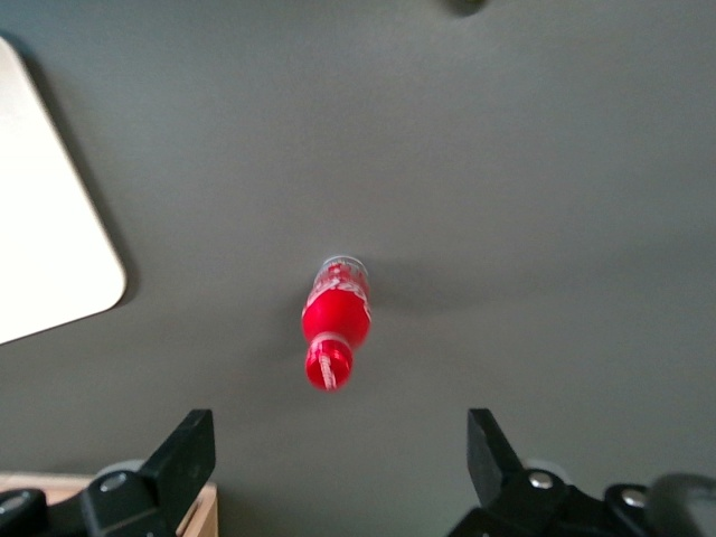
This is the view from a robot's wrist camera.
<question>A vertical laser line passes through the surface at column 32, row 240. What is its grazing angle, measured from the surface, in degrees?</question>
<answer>approximately 90°</answer>
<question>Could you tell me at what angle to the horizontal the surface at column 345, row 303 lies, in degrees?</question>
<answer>approximately 77°</answer>
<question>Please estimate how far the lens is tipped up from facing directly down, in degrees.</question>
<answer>approximately 14°</answer>
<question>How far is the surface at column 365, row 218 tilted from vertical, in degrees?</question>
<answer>approximately 90°</answer>
